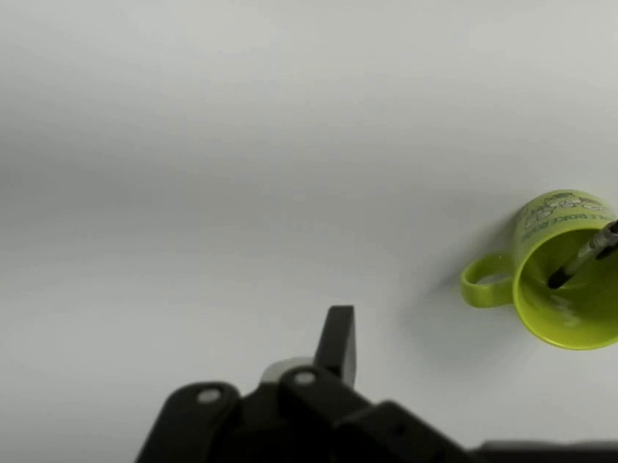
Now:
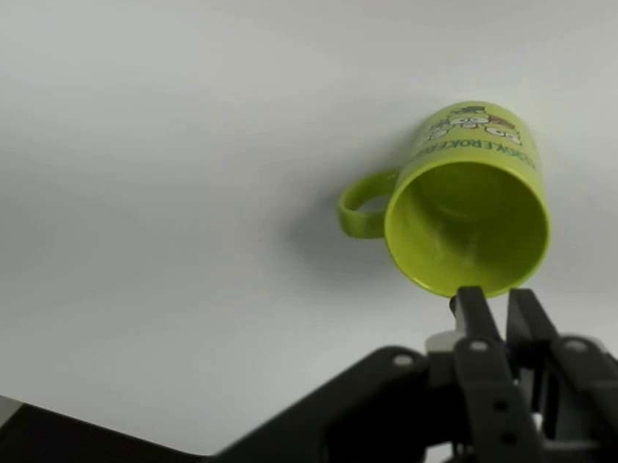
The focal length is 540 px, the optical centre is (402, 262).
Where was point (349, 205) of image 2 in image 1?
[471, 280]
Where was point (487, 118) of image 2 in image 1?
[579, 199]
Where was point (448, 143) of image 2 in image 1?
[558, 219]
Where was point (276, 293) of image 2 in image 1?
[394, 377]
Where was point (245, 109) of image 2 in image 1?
[371, 218]
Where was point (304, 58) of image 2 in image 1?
[420, 173]
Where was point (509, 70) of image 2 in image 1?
[587, 162]
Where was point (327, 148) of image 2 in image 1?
[439, 242]
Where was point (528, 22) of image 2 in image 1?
[599, 124]
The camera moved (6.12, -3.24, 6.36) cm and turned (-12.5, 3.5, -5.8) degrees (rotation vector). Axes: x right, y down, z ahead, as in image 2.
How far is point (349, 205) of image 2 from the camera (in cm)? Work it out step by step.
Match in image 1: (471, 280)
Lens distortion: small
Without the rotation = (471, 280) rotated by (12.5, -3.5, 5.8) degrees = (442, 167)
Parallax in x = 442 − 349 = 93 px
Pixels from centre = 442 − 402 = 40 px
Depth = (focal length × move right − pixels from centre × move ahead) / parallax = (540 × 6.12 − 40 × 6.36) / 93 = (3304.8 − 254.4) / 93 = 3050.4 / 93 = 32.8 cm
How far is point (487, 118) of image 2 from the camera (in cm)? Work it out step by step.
Match in image 1: (579, 199)
Lens distortion: small
Without the rotation = (579, 199) rotated by (12.5, -3.5, 5.8) degrees = (562, 95)
Parallax in x = 562 − 487 = 75 px
Pixels from centre = 562 − 402 = 160 px
Depth = (focal length × move right − pixels from centre × move ahead) / parallax = (540 × 6.12 − 160 × 6.36) / 75 = (3304.8 − 1017.6) / 75 = 2287.2 / 75 = 30.5 cm
